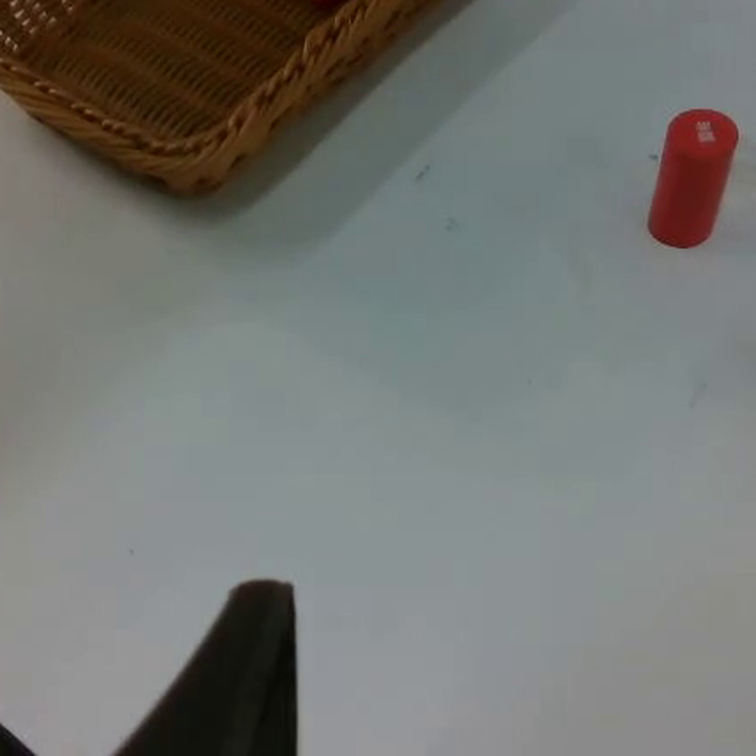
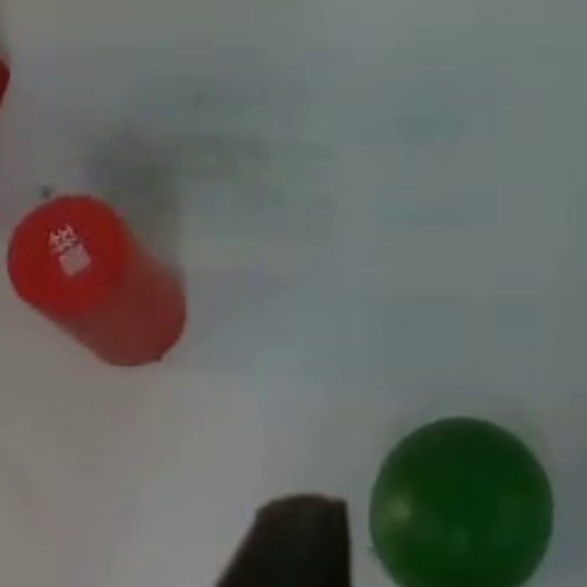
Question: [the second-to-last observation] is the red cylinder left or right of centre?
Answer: Right

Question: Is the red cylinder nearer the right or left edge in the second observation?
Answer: Left

